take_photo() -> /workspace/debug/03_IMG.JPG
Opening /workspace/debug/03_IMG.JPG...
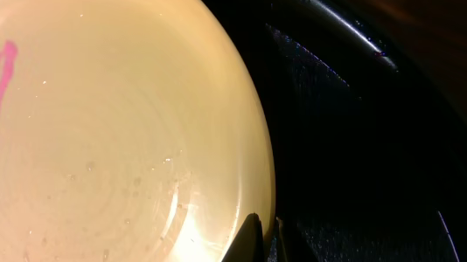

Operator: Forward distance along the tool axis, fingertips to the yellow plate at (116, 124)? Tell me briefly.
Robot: 36 mm ahead.
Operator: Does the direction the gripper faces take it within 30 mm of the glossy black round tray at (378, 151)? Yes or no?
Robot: No.
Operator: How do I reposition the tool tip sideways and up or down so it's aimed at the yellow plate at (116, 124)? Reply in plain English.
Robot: 60 mm to the left and 25 mm up in the gripper frame.
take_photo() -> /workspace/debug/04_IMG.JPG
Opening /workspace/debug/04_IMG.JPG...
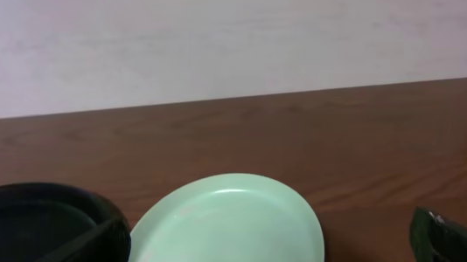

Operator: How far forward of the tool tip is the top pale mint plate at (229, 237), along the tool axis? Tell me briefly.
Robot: 151 mm ahead.
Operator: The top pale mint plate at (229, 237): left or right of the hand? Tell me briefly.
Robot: Going by the photo, left.
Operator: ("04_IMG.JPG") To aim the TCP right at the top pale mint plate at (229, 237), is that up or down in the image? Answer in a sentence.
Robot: It has to go down to point at the top pale mint plate at (229, 237).
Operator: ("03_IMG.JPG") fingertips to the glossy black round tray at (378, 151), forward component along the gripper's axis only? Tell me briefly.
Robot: 23 mm along the approach axis.
